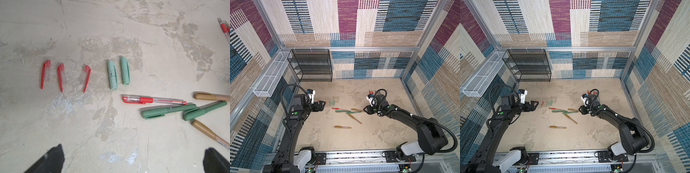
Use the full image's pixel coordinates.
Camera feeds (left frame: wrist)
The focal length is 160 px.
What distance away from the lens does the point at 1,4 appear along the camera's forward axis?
32.6 centimetres

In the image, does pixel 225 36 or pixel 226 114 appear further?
pixel 225 36

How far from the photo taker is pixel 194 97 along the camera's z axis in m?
0.35

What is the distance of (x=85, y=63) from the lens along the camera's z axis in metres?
0.33

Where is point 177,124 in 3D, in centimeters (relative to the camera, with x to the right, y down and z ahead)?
(13.6, 7.6, 33.4)

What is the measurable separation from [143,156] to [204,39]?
35.2 cm

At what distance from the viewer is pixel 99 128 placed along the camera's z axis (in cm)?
30.1

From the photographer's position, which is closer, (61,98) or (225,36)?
(61,98)

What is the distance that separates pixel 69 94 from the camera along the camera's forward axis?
12.03 inches

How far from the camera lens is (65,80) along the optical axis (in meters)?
0.31

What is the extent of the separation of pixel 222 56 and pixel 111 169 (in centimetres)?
41.1

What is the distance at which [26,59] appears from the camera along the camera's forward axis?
308 mm

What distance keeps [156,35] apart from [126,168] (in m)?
0.29

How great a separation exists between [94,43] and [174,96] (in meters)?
0.21

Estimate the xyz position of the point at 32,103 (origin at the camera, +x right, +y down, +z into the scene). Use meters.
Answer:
(-0.139, 0.025, 0.290)

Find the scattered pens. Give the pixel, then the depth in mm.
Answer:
(169, 110), 327 mm

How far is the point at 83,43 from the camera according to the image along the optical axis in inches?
13.38

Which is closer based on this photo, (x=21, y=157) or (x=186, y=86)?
(x=21, y=157)
